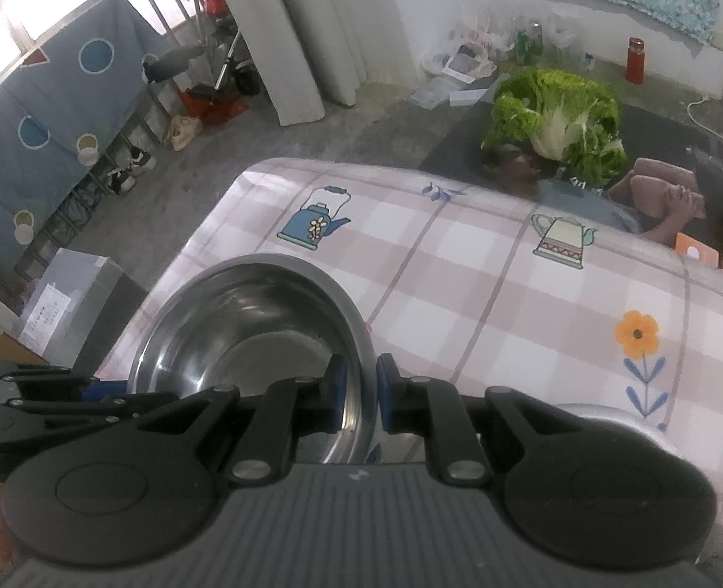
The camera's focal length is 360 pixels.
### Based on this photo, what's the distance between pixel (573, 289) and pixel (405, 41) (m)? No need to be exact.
1.4 m

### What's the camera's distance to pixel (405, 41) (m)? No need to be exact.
1.2 m

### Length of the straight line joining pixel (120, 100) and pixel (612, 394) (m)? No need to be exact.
2.4 m

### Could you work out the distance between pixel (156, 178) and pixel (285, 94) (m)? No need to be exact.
0.9 m

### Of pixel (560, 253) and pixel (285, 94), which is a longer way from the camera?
pixel (285, 94)

